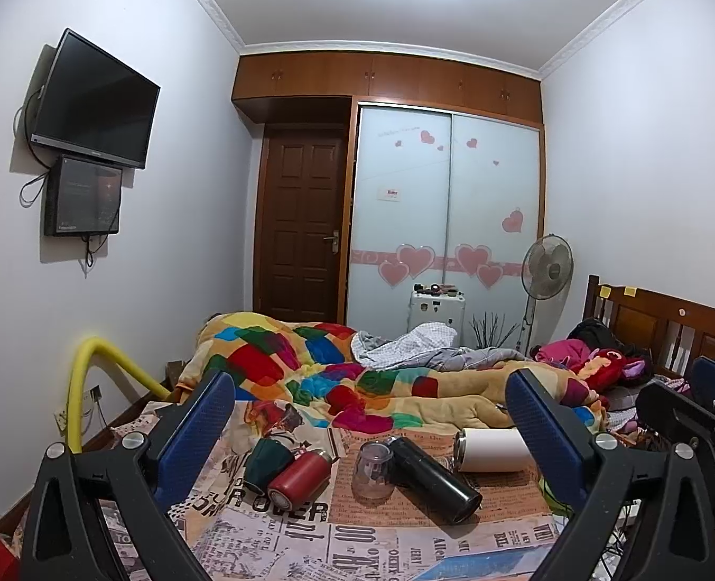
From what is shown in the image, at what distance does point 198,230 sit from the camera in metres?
2.072

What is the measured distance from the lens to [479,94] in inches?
83.14

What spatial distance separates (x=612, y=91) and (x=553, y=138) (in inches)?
32.96

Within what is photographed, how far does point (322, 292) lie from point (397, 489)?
2.635 m

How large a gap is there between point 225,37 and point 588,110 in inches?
104.61

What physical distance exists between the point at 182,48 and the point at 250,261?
2075 mm

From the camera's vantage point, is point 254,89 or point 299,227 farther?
point 299,227

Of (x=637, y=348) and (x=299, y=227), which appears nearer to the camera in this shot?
(x=637, y=348)

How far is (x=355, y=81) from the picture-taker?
7.023 feet

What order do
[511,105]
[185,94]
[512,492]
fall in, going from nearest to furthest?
1. [512,492]
2. [185,94]
3. [511,105]

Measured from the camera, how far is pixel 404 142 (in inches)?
88.58

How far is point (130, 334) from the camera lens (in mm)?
1360

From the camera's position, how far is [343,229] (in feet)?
7.675

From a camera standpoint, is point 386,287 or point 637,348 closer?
point 637,348

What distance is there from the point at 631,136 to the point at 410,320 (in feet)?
5.920

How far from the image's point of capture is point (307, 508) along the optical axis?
16.94 inches

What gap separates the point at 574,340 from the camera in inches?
54.84

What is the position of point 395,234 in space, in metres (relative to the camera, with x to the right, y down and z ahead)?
(0.275, -0.412, 2.362)

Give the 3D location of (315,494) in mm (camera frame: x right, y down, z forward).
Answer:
(-72, 339, 461)

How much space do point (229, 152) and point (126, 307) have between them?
163.2 cm

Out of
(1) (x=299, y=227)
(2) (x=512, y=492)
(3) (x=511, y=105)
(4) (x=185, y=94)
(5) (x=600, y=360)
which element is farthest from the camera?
(1) (x=299, y=227)

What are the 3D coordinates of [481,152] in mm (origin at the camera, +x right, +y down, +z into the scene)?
(946, -1060, 2214)

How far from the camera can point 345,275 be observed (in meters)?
2.391
